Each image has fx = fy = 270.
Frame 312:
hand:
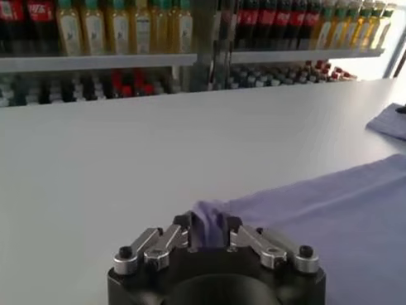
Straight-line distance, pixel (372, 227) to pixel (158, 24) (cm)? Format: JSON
{"estimate_cm": 86.1}
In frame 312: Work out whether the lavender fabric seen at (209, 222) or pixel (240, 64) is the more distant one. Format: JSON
{"estimate": "pixel (240, 64)"}
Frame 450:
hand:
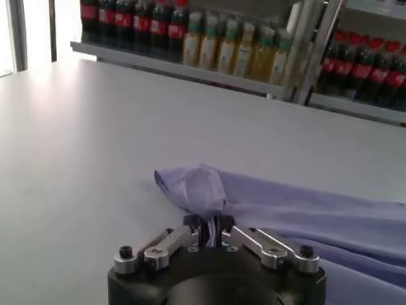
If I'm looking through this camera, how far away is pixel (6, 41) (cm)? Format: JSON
{"estimate_cm": 172.6}
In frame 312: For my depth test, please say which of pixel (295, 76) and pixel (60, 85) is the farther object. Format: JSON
{"estimate": "pixel (295, 76)"}
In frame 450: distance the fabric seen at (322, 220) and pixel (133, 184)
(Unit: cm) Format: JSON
{"estimate_cm": 19.5}
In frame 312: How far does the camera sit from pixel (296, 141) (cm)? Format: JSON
{"estimate_cm": 36.4}
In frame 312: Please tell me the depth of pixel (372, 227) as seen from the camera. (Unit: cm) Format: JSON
{"estimate_cm": 24.3}
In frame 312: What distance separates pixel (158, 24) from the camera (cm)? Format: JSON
{"estimate_cm": 89.2}
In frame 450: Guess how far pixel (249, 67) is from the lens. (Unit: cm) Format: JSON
{"estimate_cm": 113.7}
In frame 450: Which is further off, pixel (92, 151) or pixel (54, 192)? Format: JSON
{"estimate": "pixel (92, 151)"}
